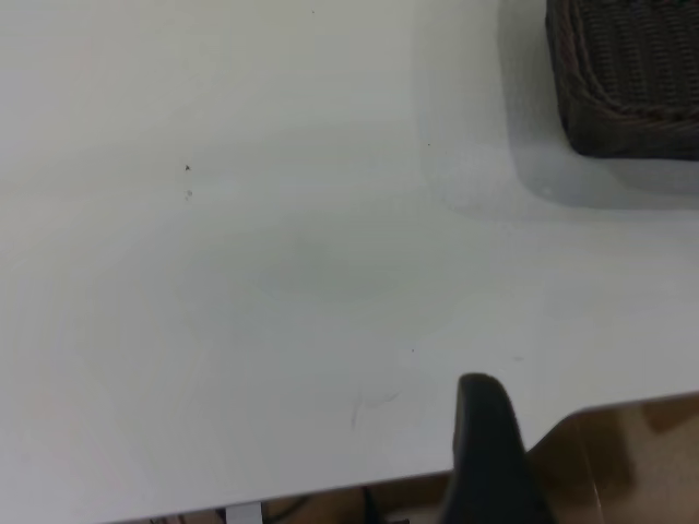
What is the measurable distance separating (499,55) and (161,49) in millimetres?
260

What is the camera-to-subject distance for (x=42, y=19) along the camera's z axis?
0.53 metres

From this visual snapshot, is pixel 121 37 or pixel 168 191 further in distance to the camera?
pixel 121 37

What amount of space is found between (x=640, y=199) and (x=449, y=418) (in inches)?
8.17

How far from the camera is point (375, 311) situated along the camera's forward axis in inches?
17.22

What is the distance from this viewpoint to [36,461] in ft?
1.32

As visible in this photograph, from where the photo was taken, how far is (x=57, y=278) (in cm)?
44.8

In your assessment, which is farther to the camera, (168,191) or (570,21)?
(168,191)

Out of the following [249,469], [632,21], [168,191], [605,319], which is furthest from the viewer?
[632,21]

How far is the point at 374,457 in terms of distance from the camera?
40.1cm

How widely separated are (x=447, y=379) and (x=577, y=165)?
0.607 feet

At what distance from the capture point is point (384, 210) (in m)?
0.47

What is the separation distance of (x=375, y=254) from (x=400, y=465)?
0.14 meters

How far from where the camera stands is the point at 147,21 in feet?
1.74

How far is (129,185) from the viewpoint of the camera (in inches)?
18.68

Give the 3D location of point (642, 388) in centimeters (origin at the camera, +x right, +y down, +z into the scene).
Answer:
(17.7, 7.3, 41.8)

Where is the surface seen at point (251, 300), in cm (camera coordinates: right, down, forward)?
(-6.9, 2.0, 44.1)

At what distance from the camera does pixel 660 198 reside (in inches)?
18.50

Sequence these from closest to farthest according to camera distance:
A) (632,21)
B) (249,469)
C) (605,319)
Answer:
1. (249,469)
2. (605,319)
3. (632,21)

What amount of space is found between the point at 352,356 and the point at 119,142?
0.23 metres

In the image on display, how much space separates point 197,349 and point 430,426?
0.508ft

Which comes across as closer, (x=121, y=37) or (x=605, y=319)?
(x=605, y=319)

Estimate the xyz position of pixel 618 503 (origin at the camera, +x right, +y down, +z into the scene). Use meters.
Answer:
(0.374, 0.335, 0.967)
